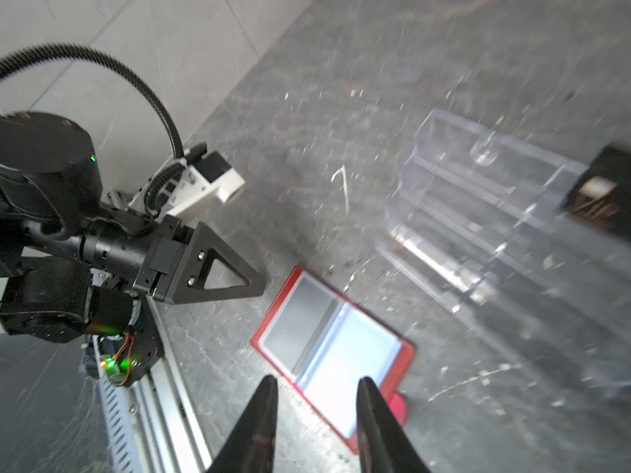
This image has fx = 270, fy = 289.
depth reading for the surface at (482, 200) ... 28cm
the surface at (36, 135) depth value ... 19cm
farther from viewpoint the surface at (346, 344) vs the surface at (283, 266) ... The surface at (283, 266)
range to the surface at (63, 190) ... 19cm
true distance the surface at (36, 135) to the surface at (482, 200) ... 38cm
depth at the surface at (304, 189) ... 38cm
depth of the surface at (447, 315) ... 25cm
